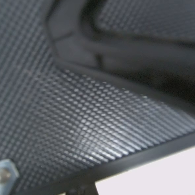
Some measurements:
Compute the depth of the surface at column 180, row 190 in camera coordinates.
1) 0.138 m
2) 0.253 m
1)
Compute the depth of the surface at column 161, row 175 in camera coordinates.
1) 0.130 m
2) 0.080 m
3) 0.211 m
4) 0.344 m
1)
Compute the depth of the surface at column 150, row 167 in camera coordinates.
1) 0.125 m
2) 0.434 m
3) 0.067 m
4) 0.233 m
1)
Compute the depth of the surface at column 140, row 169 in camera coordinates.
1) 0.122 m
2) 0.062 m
1)
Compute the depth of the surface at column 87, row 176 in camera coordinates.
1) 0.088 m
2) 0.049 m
2)
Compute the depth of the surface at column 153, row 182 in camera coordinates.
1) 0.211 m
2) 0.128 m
2)
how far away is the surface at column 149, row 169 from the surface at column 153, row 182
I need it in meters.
0.015 m
